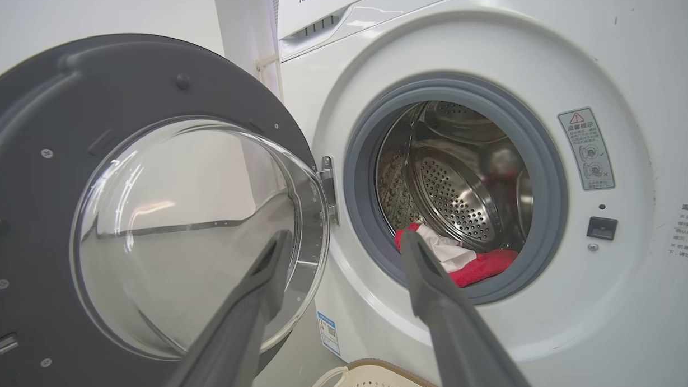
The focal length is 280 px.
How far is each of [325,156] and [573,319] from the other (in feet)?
1.345

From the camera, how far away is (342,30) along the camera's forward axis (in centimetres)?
39.0

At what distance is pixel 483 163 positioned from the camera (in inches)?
26.35

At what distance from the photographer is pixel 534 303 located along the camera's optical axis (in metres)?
0.332

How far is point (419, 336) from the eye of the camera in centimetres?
45.9

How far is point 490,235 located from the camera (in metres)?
0.698

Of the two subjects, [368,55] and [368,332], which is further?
[368,332]

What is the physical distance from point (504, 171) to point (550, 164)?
0.392 metres

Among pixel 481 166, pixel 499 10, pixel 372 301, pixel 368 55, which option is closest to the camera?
pixel 499 10

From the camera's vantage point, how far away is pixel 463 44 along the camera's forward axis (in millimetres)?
301

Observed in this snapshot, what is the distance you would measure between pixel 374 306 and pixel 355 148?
29.3 cm

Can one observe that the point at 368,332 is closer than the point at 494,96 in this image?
No

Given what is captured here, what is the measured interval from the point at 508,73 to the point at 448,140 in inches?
16.75

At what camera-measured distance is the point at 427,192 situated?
30.59 inches

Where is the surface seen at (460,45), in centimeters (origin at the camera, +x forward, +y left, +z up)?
(30.4, -12.9, 16.5)

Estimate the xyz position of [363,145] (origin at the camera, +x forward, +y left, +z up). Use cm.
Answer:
(45.3, -3.0, 8.0)

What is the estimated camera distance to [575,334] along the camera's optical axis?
29.8 centimetres

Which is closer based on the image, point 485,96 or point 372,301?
point 485,96

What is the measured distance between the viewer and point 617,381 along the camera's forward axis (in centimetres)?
27.2

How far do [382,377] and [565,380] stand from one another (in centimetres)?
29.3

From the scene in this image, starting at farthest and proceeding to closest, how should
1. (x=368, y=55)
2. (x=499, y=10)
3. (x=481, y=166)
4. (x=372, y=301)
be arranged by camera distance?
(x=481, y=166)
(x=372, y=301)
(x=368, y=55)
(x=499, y=10)

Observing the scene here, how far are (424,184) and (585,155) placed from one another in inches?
20.29

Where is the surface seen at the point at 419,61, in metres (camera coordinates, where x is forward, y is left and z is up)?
(0.342, -0.093, 0.165)
